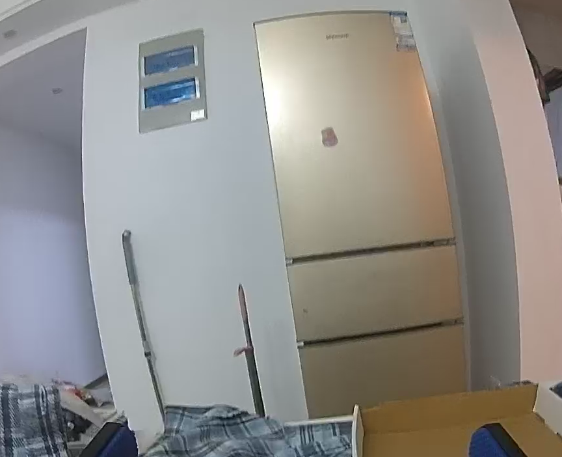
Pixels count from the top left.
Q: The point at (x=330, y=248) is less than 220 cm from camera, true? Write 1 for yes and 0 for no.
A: 1
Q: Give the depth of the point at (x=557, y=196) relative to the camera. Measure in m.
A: 1.20 m
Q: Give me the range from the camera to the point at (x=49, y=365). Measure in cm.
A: 280 cm
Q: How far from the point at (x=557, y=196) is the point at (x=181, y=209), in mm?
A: 1512 mm
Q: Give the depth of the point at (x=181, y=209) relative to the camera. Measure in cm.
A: 171 cm
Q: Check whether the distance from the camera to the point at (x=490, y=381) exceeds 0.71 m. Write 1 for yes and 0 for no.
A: 1
